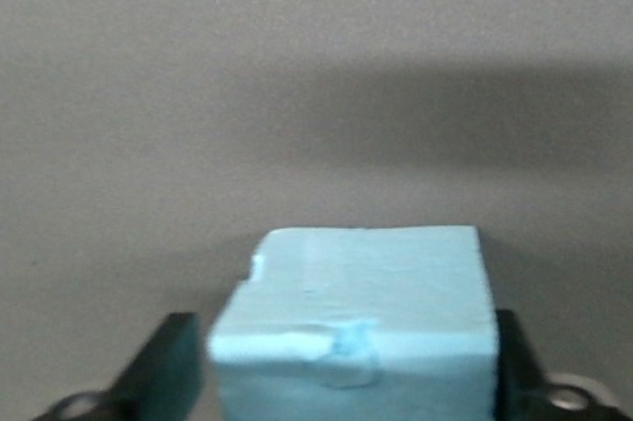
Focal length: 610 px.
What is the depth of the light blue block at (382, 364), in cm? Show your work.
Actual size ≈ 5.7 cm
Edge pixels: (215, 364), (494, 364)
Size in pixels = 494 − 215 = 279 px
Distance = focal length × actual size / size in pixels = 610 × 5.7 / 279 = 12.5 cm
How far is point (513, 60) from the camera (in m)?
0.164
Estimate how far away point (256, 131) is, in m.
0.173
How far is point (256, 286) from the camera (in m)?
0.144
